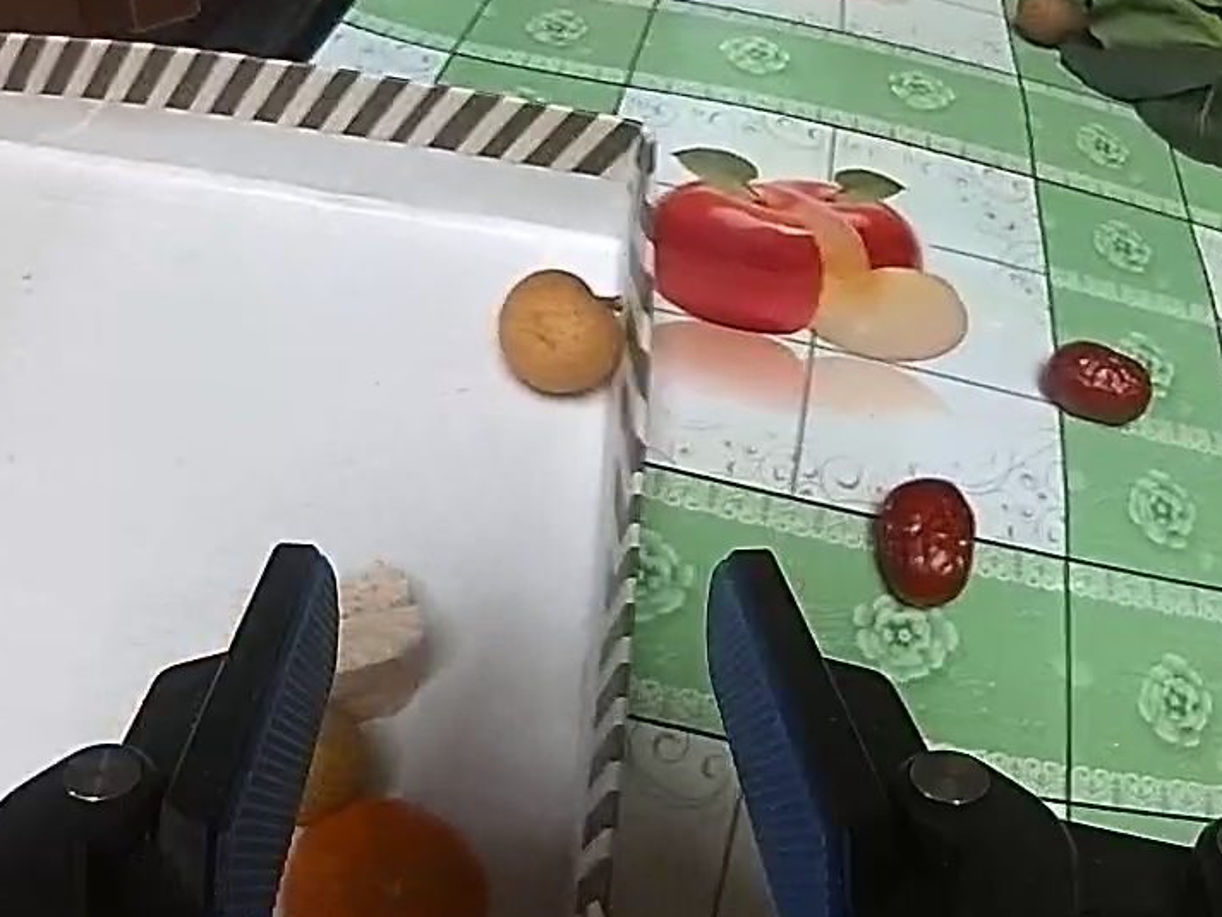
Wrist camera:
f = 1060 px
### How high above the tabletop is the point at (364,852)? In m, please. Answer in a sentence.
Relative to the tabletop, the height of the point at (364,852) is 0.023 m.

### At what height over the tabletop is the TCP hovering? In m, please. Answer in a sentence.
To bring its tips level with the tabletop, the hand must descend 0.067 m.

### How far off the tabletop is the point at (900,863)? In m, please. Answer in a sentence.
Relative to the tabletop, the height of the point at (900,863) is 0.108 m.

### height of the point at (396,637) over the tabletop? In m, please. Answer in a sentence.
Relative to the tabletop, the height of the point at (396,637) is 0.016 m.

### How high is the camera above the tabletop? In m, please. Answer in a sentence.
The camera is 0.187 m above the tabletop.

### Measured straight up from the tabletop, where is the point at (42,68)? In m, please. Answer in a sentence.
The point at (42,68) is 0.029 m above the tabletop.

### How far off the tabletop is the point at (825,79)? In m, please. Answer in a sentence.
Relative to the tabletop, the height of the point at (825,79) is 0.000 m.

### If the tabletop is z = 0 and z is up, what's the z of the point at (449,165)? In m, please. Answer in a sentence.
The point at (449,165) is 0.015 m above the tabletop.

